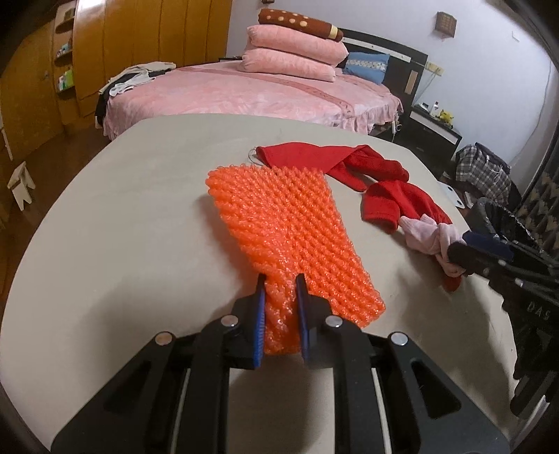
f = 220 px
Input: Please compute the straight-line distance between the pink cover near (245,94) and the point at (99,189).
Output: It's about 60.5 centimeters.
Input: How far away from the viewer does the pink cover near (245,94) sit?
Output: Close to 61.6 centimeters.
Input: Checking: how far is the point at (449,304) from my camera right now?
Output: 14.4 centimeters from the camera.
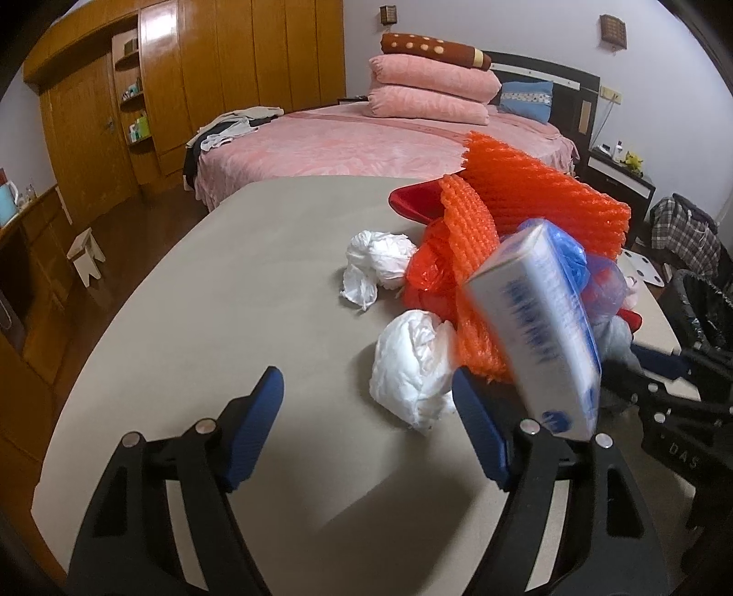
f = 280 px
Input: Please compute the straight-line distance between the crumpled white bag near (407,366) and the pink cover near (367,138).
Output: It's about 85.6 centimeters.
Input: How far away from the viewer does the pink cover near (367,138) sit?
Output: Close to 78.4 centimeters.
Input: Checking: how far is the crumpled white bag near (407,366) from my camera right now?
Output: 12.3 centimeters from the camera.
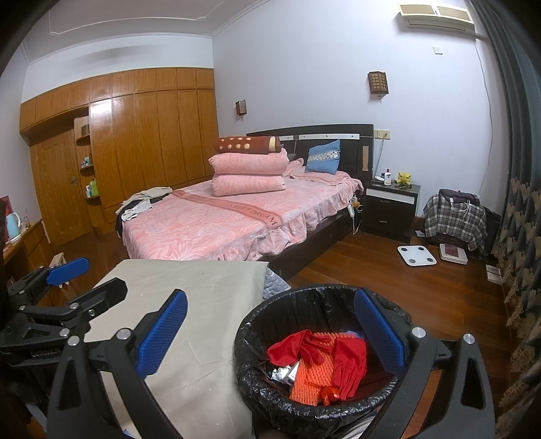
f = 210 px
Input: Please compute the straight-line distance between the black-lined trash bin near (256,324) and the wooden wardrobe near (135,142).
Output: It's about 333.3 centimeters.
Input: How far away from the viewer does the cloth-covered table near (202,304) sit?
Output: Close to 47.6 centimeters.
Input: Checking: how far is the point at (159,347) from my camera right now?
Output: 7.9 centimeters from the camera.
